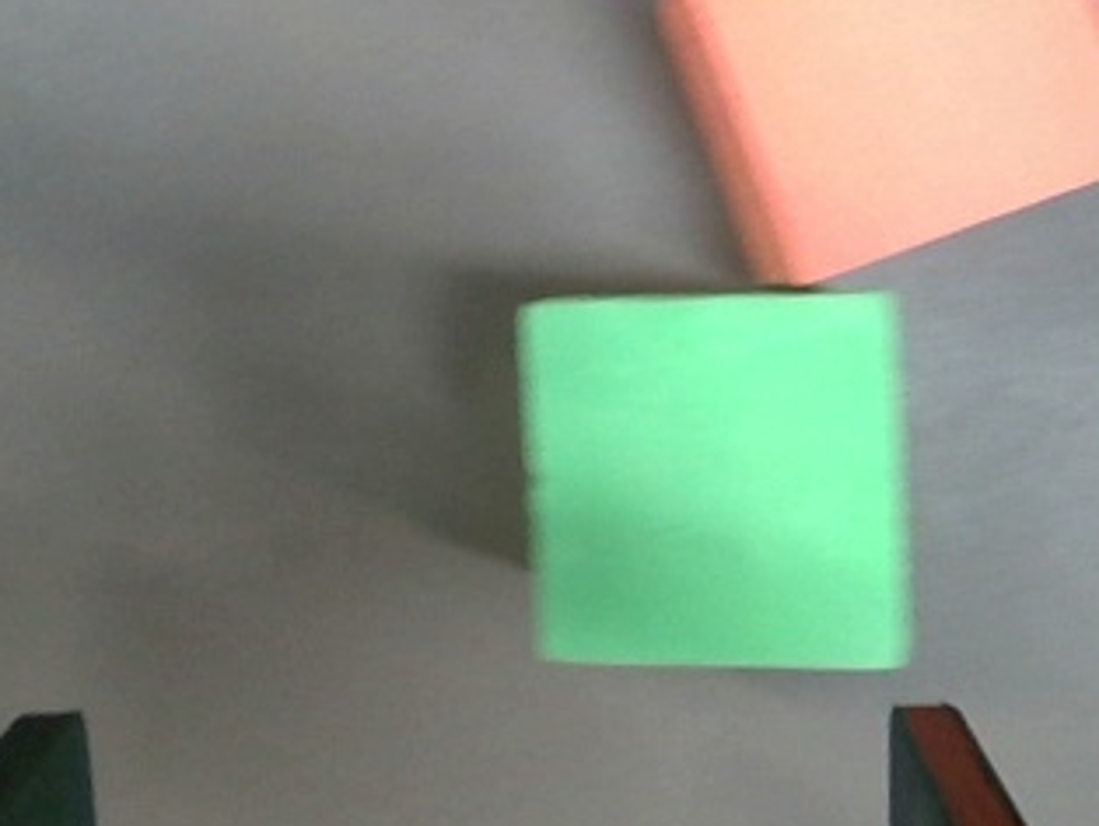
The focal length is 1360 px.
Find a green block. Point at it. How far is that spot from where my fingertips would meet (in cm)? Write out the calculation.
Where the fingertips would meet: pixel (493, 729), depth ~ 16.4 cm
Green block: pixel (719, 474), depth ~ 21.4 cm
Ahead = object depth - fingertip depth = 21.4 - 16.4 = 5.0 cm
Right of the fingertips ~ 3.2 cm
Down from the fingertips ~ -2.2 cm
Straight-line distance = sqrt(ahead**2 + right**2 + down**2) = sqrt(5.0**2 + 3.2**2 + (-2.2)**2) = 6.3 cm
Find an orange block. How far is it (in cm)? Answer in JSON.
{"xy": [897, 47], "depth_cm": 21.6}
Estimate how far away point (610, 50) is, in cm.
27.8
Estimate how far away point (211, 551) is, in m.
0.280
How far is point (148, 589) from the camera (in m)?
0.280
